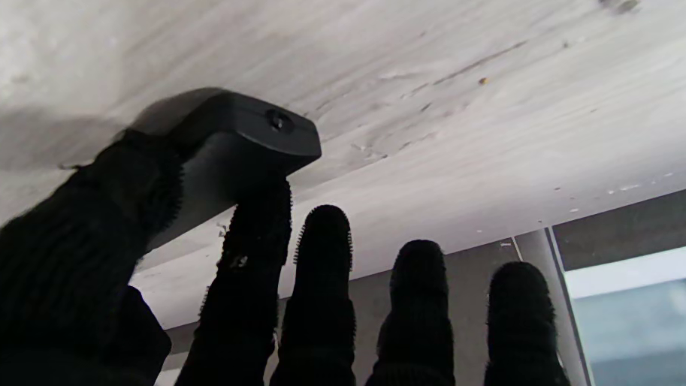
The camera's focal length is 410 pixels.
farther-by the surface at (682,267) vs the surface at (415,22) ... 12.9 inches
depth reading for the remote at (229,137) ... 3.7 inches
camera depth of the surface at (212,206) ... 4.9 inches
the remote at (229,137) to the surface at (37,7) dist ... 1.7 inches
